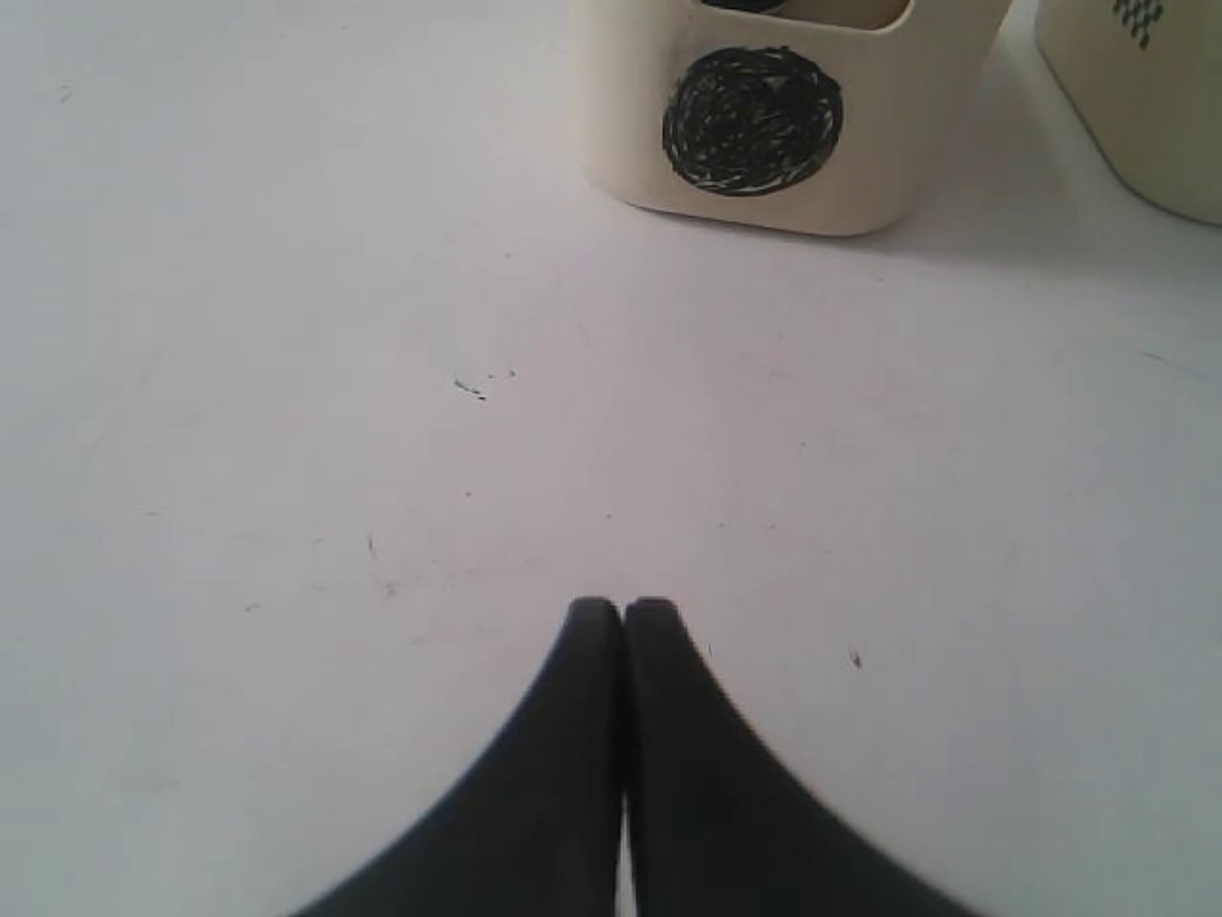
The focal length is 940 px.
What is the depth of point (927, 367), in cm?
28.2
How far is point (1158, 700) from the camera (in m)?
0.217
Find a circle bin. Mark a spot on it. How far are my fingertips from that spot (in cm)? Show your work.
Where the fingertips would meet: at (620, 666), depth ≈ 12.0 cm
Circle bin: at (766, 113), depth ≈ 26.8 cm
Forward = object depth − fingertip depth = 26.8 − 12.0 = 14.8 cm
Right of the fingertips ≈ 4.4 cm
Down from the fingertips ≈ -11.8 cm
Distance = √(forward² + right² + down²) = √(14.8² + 4.4² + (-11.8)²) = 19.4 cm
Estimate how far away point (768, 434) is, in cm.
26.1
